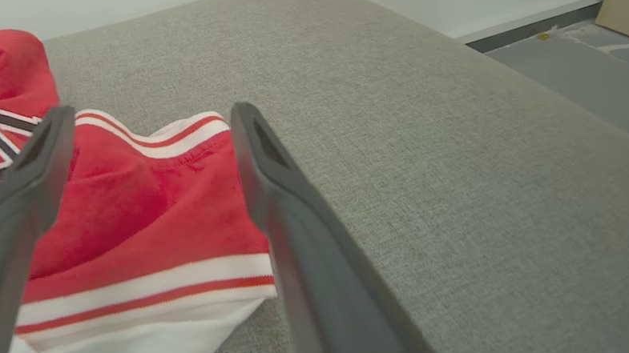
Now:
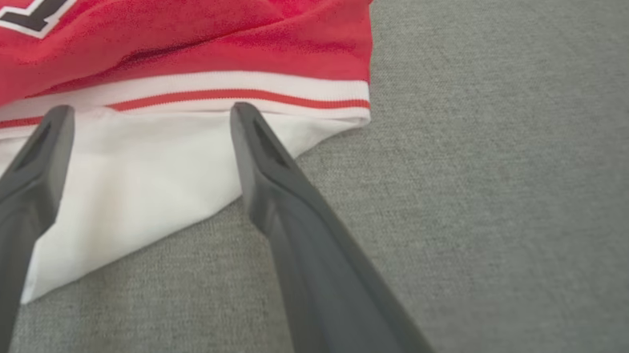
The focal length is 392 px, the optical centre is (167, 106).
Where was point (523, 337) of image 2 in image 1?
out of view
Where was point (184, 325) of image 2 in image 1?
out of view
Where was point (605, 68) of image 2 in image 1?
[371, 182]
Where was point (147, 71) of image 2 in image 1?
out of view
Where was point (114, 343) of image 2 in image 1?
out of view
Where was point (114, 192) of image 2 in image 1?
out of view
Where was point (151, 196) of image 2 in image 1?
out of view
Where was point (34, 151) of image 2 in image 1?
on the gripper
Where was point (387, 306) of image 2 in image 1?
on the gripper
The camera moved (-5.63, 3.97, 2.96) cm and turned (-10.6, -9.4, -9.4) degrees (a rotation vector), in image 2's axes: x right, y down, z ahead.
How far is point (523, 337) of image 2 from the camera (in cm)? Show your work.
Same point in image 1: out of view, so can't triangulate
Depth ~ 10.7 cm
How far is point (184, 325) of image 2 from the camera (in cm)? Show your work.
Same point in image 1: out of view, so can't triangulate
Depth ~ 12.2 cm
